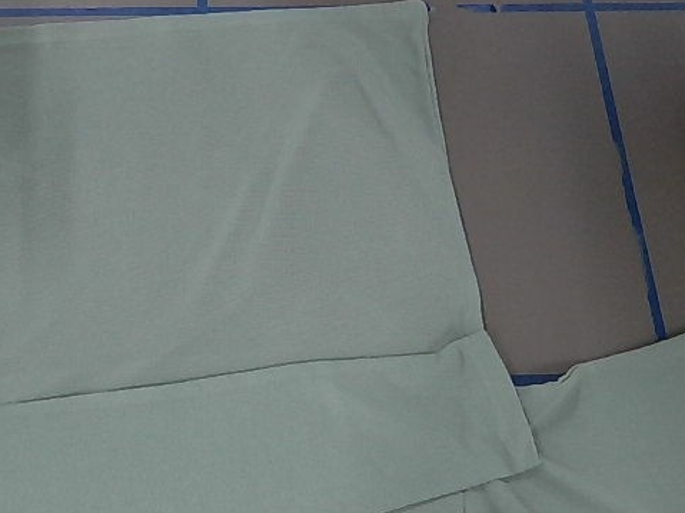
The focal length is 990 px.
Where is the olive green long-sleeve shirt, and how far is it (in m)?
(176, 349), 0.842 m
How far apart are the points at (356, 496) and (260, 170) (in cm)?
31.1
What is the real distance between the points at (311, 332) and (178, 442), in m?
0.147
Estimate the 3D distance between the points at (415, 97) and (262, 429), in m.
0.362
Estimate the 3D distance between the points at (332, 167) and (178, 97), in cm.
16.7
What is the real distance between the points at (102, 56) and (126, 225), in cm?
18.7
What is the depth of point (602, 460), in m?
0.820
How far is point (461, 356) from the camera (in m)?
0.839
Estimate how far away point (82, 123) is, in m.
0.934
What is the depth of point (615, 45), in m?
1.010
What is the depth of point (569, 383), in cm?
83.6
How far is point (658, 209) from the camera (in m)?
0.927
